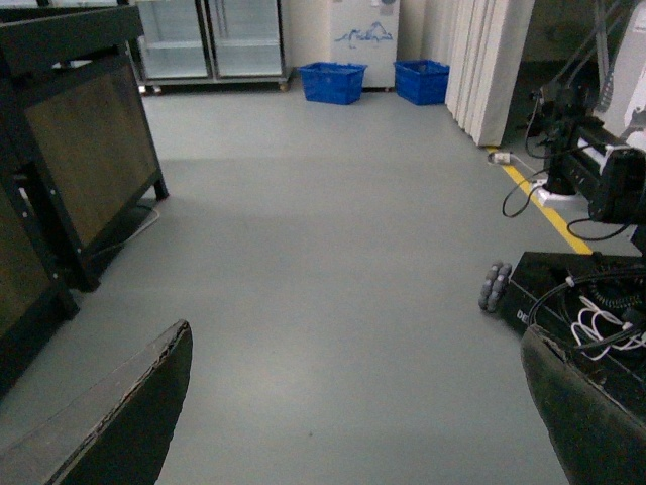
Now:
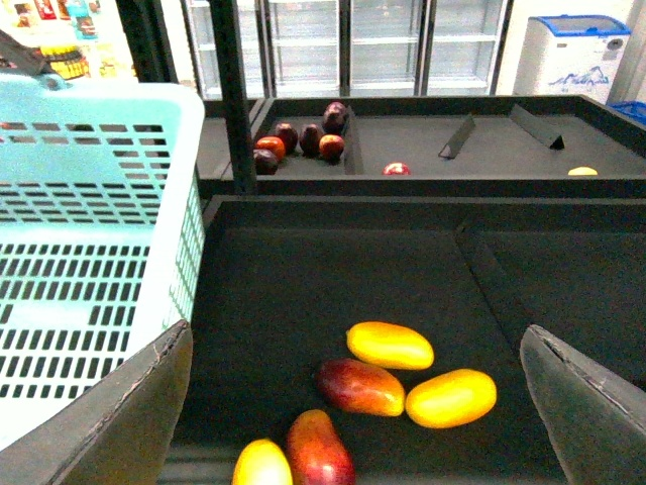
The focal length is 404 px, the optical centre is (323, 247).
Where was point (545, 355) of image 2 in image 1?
on the gripper
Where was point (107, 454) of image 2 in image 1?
on the gripper
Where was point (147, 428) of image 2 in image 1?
on the gripper
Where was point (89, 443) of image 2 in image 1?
on the gripper
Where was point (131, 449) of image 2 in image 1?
on the gripper
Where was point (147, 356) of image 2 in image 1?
on the gripper
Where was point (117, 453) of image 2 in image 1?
on the gripper
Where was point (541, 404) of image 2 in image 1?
on the gripper
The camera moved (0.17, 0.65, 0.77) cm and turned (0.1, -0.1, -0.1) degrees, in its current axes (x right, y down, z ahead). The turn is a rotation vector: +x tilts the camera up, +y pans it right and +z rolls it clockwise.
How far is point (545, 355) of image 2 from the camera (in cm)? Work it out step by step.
Match in image 1: it moves with the camera, so can't triangulate
Depth ~ 9.0 cm
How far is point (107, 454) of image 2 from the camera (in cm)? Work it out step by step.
Match in image 1: it moves with the camera, so can't triangulate
Depth ~ 6.7 cm
